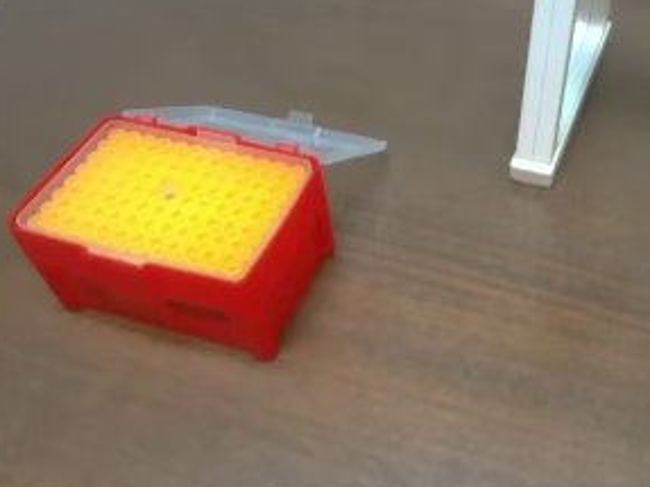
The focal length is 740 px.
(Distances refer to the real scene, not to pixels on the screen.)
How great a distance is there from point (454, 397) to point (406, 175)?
0.154 m

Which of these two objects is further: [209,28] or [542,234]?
[209,28]

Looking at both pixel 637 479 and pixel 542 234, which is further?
pixel 542 234

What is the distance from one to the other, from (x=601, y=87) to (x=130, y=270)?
1.034ft

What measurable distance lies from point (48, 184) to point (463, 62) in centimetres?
27.2

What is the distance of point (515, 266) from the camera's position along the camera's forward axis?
38.1 cm

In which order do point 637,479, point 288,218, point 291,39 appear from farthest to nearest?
point 291,39
point 288,218
point 637,479

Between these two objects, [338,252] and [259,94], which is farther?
[259,94]

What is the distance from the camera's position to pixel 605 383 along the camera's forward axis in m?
0.325

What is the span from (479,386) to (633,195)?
0.513 ft

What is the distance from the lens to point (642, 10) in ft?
1.723

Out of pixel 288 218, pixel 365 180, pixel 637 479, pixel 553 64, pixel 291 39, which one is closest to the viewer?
pixel 637 479

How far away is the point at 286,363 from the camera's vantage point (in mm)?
362

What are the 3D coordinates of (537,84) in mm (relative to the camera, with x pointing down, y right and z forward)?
(-85, 114, 389)

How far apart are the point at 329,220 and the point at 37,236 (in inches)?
5.22

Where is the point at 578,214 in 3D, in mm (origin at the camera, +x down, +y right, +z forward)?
(-17, 142, 400)

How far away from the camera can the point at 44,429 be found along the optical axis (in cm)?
35.8

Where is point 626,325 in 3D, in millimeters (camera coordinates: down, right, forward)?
(40, 149, 346)

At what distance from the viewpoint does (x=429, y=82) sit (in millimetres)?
498

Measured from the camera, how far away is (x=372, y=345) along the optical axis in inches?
14.22

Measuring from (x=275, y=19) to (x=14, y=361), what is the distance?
0.309 metres

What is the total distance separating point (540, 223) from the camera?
399mm

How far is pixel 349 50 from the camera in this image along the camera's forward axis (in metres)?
0.535
